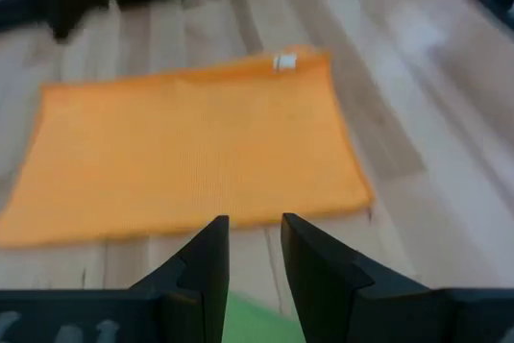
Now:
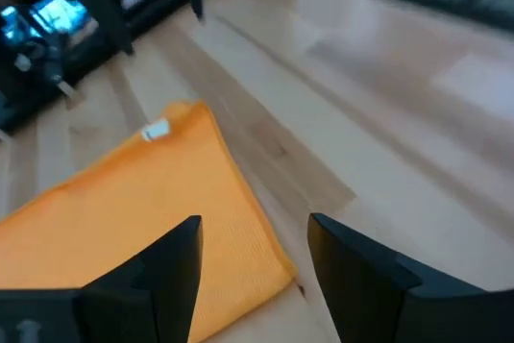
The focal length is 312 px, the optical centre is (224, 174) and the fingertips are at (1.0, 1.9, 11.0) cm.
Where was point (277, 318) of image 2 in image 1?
[345, 225]
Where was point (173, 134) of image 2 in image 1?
[295, 70]
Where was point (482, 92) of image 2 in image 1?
out of view
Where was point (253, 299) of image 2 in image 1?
[332, 208]
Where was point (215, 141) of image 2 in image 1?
[326, 89]
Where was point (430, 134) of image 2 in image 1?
[492, 138]
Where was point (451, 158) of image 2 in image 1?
[507, 168]
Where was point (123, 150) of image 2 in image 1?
[248, 67]
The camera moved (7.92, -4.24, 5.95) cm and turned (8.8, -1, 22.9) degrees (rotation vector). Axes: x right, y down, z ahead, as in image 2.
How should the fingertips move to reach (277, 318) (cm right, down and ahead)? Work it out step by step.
Same point in image 1: (345, 225)
Lens distortion: small
With the camera's turn undone = (345, 225) rotated by (-8.8, 1, -22.9) degrees = (375, 220)
Shift in x = 375 − 277 = 98 px
Pixels from centre = 375 − 224 = 151 px
Depth = (focal length × move right − pixels from centre × move ahead) ÷ shift = (312 × 7.92 − 151 × 5.95) ÷ 98 = (2471.04 − 898.45) ÷ 98 = 1572.59 ÷ 98 = 16.0 cm
Right of the camera = (x − centre x) × depth ÷ focal length = (277 − 224) × 16.0 ÷ 312 = 2.7 cm
Down from the camera = (y − centre y) × depth ÷ focal length = (318 − 174) × 16.0 ÷ 312 = 7.4 cm
From the fingertips = (right, down, depth) − fingertips = (2.7, 7.4, 16.0) − (1.0, 1.9, 11.0) = (1.7, 5.5, 5.0) cm
Is that point where the fingertips would close? no
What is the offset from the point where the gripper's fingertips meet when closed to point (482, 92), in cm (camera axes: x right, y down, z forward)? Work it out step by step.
Same point in image 1: out of view, so can't triangulate
Estimated depth ≈ 18.2 cm
Right of the camera ≈ 15.3 cm
Down from the camera ≈ -4.8 cm
From the fingertips = (right, down, depth) − fingertips = (15.3, -4.8, 18.2) − (1.0, 1.9, 11.0) = (14.3, -6.7, 7.2) cm
Is that point where the fingertips would close? no
